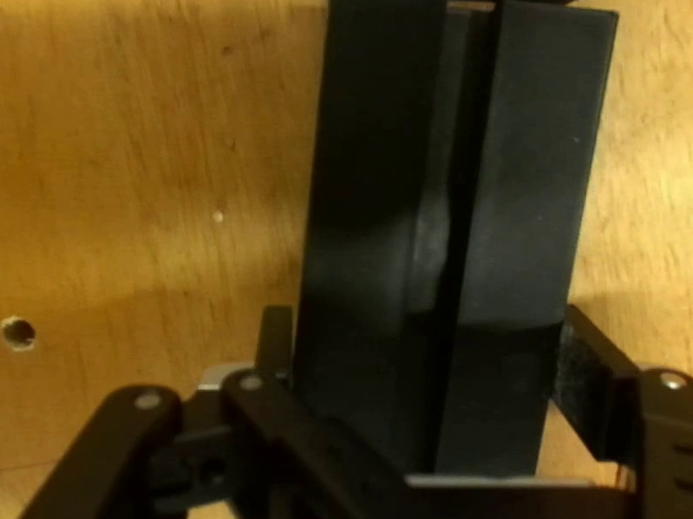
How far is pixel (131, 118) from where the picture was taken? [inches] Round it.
7in.
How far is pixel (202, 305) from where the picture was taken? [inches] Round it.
7in.
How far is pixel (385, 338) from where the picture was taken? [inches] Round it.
6in.
